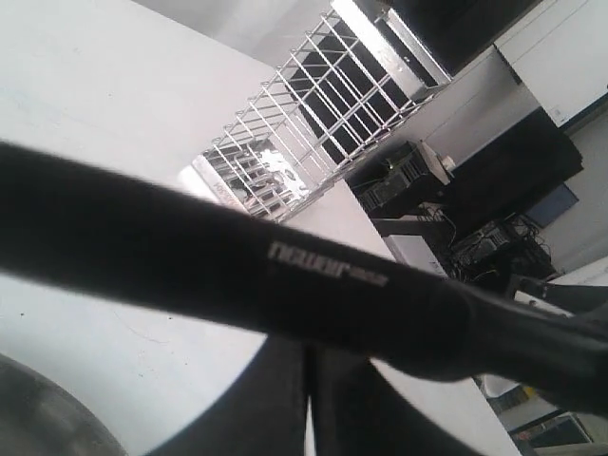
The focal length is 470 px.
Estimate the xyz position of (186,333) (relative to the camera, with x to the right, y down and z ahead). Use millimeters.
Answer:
(-75, 82, 302)

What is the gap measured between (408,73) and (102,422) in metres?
0.280

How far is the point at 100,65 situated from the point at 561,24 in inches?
85.54

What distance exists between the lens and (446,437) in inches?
2.49

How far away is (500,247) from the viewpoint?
319.9 cm

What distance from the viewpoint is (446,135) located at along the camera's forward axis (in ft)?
8.436

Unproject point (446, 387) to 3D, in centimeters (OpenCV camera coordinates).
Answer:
(15.7, 19.8, 51.8)

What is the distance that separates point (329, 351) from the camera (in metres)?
0.088

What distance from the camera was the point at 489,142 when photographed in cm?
301.7

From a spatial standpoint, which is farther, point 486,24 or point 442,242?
point 442,242

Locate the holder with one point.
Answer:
(313, 105)

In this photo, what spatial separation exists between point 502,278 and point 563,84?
58.05 inches

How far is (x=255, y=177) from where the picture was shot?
49.0cm

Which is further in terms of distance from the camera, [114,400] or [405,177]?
[405,177]

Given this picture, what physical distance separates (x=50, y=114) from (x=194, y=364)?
0.208 meters

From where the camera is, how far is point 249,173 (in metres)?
0.483

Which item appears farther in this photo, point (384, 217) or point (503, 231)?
point (503, 231)

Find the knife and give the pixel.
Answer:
(286,275)

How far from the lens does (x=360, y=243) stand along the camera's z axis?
0.593m
